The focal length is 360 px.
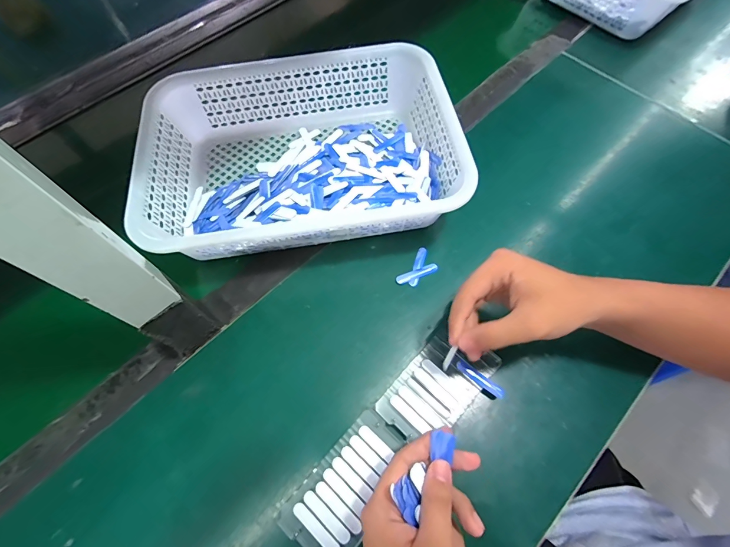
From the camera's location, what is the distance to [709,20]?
61.7cm

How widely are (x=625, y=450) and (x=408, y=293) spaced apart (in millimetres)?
1096

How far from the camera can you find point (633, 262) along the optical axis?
428 millimetres

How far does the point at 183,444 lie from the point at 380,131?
44.7cm

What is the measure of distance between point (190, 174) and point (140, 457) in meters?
0.333

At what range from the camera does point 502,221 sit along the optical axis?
0.450m

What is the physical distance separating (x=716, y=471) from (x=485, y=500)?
1.134 m

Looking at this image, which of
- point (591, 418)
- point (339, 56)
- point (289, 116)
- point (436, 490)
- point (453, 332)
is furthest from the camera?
point (289, 116)

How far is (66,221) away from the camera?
19.7cm

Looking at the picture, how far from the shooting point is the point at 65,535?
12.46 inches

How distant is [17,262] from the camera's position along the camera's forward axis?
196 millimetres

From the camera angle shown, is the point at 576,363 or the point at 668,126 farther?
the point at 668,126

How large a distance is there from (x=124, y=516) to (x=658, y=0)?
0.904 m

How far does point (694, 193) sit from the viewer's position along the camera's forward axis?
1.570ft

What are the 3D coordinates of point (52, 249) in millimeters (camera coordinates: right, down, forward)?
(-177, -14, 203)

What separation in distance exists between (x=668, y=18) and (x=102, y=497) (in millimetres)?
1024

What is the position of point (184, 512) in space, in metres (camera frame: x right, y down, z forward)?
(-0.161, 0.212, 0.319)

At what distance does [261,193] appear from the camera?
452 mm

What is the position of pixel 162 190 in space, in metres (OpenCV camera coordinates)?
(-0.233, -0.096, 0.414)

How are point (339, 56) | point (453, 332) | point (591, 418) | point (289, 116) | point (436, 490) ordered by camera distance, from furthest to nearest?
point (289, 116) → point (339, 56) → point (591, 418) → point (453, 332) → point (436, 490)

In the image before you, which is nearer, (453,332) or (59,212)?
(59,212)

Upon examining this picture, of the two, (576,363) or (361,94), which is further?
(361,94)

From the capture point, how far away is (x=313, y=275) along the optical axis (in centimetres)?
41.4
